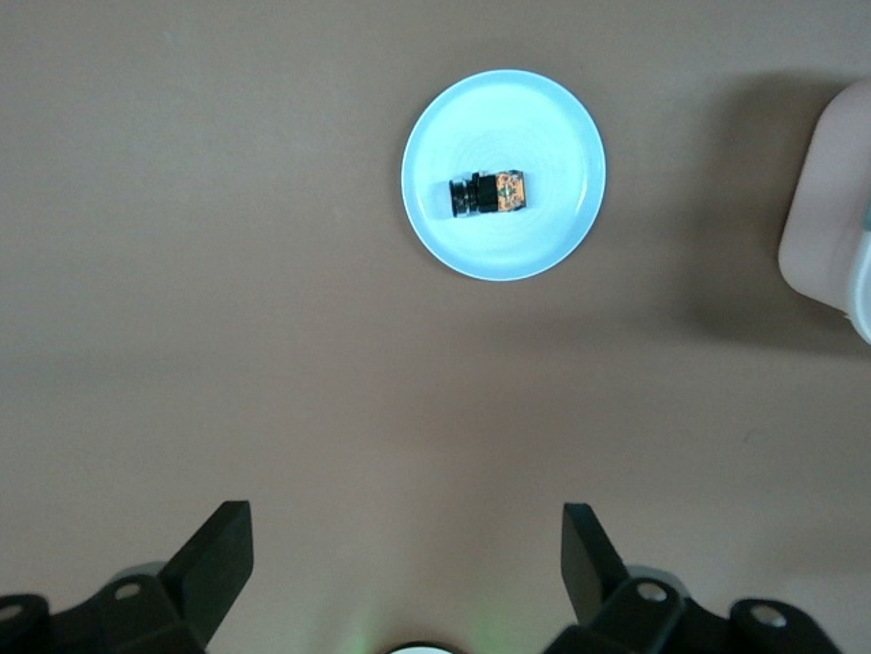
Planning a pinch grasp on the blue plate located at x=558, y=218: how wide is it? (Unit: m)
Answer: Just about 0.188 m.
What's the spatial distance between the switch located at x=487, y=196 and the blue plate located at x=558, y=218? (Unit: m)
Answer: Somewhere around 0.077 m.
